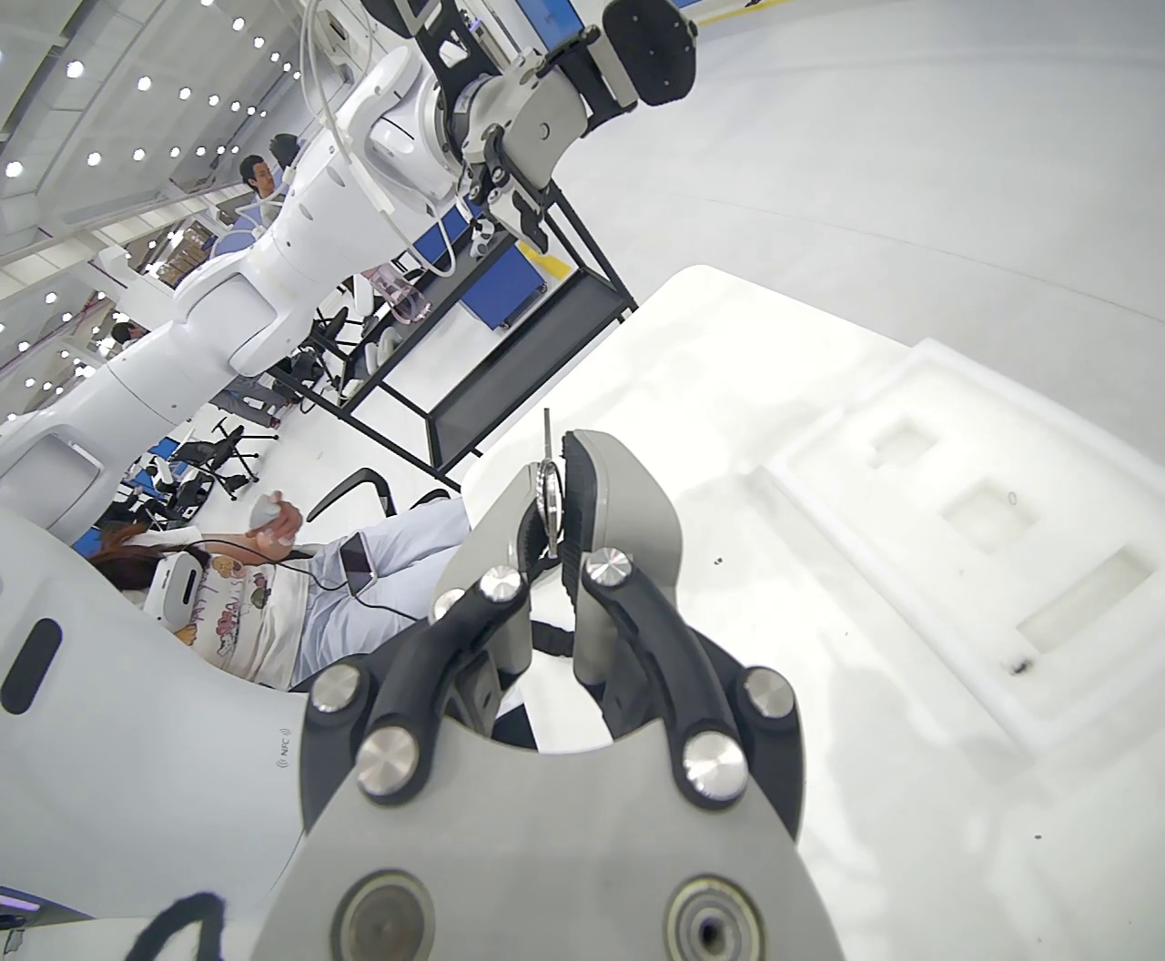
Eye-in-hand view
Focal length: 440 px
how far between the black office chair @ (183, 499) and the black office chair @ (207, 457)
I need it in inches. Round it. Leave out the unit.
30
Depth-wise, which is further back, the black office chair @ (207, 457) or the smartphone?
black office chair
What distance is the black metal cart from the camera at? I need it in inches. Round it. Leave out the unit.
53
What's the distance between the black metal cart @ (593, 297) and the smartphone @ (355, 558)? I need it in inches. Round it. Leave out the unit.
39
